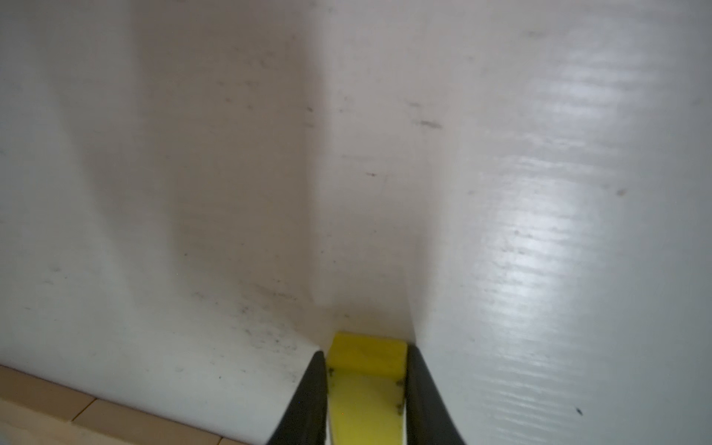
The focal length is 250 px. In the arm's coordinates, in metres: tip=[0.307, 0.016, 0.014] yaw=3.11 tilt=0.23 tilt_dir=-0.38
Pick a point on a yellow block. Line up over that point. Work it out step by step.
Yellow block: at (364, 360)
Going straight down, the gripper lands at: (361, 361)
Error right in the image ≈ 0.002 m
Error up in the image ≈ 0.007 m
Image right, in the arm's axes = (cos(yaw), sin(yaw)) = (cos(3.11), sin(3.11)) = (-1.000, 0.032)
Image up, in the arm's axes = (-sin(yaw), cos(yaw)) = (-0.032, -1.000)
Move = error right · image right + error up · image up = 0.002 · (-1.000, 0.032) + 0.007 · (-0.032, -1.000) = (-0.002, -0.007) m
Goal = tip + move = (0.307, 0.016) + (-0.002, -0.007) = (0.305, 0.009) m
Length of the move = √((-0.002)² + (-0.007)²) = 0.007 m
Lined up already (within 0.02 m)? 0.007 < 0.02, so yes
